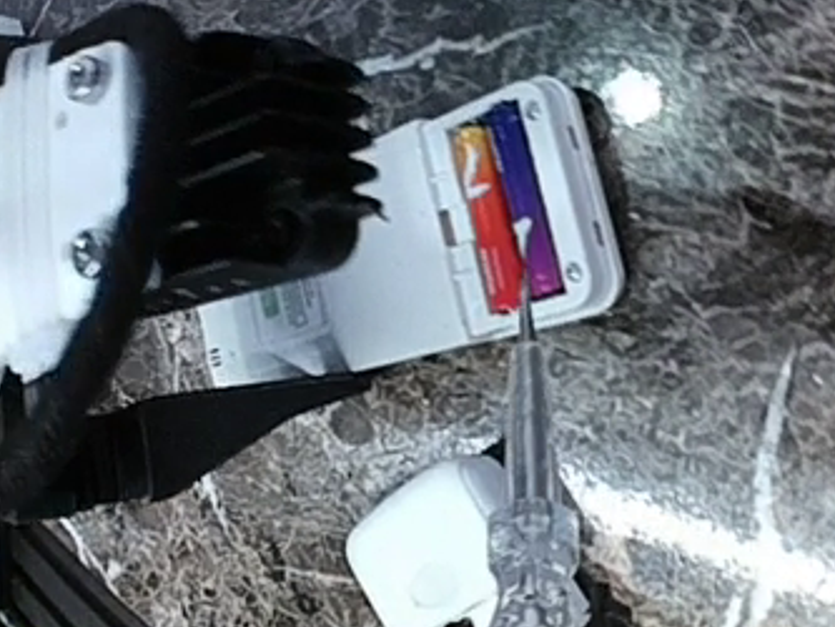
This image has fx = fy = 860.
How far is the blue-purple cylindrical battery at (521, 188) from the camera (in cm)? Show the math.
Real span ≈ 4.3 cm
Opposite edges: (498, 107), (553, 294)
Apparent span = √((553 − 498)² + (294 − 107)²) = 195 px
Depth = focal length × real span / apparent span = 860 × 4.3 / 195 = 19.0 cm
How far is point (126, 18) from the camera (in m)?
0.11
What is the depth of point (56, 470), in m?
0.09
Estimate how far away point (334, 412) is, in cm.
23.9
